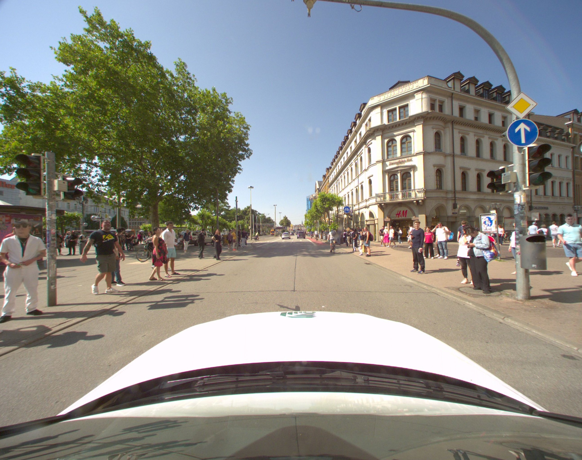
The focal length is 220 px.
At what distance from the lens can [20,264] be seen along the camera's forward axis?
157 inches

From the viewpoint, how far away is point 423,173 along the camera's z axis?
22.2 m

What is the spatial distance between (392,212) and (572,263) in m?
17.0

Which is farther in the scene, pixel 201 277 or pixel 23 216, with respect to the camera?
pixel 23 216

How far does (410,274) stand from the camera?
7.58 meters

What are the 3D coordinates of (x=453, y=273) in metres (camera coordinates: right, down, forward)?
(5.40, 1.49, 7.44)

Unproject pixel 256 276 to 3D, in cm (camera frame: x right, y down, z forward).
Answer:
(-133, 162, 746)

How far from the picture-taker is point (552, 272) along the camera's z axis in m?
6.84

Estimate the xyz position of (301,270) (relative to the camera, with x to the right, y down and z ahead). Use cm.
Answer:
(27, 161, 858)

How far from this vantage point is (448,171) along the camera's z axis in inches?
915

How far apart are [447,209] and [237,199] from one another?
21477mm

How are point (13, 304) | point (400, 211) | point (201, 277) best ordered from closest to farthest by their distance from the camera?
point (13, 304), point (201, 277), point (400, 211)

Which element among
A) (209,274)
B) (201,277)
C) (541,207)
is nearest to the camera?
(201,277)

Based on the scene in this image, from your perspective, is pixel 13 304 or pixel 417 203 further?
pixel 417 203

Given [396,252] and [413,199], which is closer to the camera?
[396,252]

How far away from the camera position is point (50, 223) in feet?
15.3

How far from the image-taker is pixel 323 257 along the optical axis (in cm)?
1304

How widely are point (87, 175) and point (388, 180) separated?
3035cm

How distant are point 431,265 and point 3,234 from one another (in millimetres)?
19594

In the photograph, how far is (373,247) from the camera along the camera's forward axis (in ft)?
58.0

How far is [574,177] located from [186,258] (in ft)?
169

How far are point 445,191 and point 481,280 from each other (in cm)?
2003

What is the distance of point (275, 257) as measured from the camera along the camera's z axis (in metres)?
12.7
